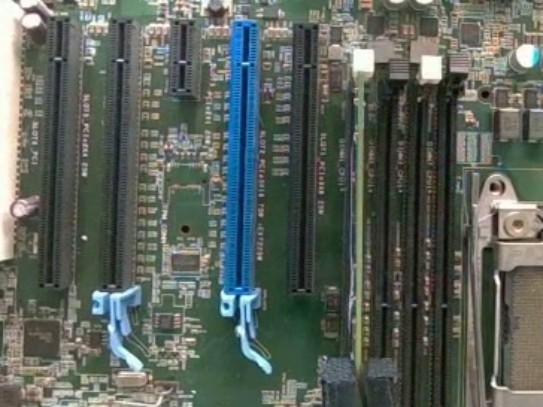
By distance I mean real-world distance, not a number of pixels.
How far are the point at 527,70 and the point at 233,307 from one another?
0.130m

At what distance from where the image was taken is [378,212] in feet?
0.661

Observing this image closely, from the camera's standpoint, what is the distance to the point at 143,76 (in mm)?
207

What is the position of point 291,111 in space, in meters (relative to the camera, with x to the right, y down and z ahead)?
(0.007, -0.032, 0.200)

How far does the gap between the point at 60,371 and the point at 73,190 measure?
63mm

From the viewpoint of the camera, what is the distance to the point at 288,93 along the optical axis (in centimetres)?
20.4

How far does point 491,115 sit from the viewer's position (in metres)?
0.200

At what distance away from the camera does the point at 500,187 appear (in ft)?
0.657

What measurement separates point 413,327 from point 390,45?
9.8cm

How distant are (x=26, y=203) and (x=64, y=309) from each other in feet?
0.128

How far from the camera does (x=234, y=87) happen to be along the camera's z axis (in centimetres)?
19.8

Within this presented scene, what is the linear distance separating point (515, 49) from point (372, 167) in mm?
65

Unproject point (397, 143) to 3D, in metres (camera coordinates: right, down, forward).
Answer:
(0.044, -0.021, 0.201)

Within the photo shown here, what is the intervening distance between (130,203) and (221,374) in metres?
0.067

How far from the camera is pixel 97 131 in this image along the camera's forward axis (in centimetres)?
20.8

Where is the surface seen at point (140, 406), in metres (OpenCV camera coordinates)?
(-0.044, 0.069, 0.211)

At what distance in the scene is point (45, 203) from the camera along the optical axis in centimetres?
20.4

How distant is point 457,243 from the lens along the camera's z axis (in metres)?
0.202
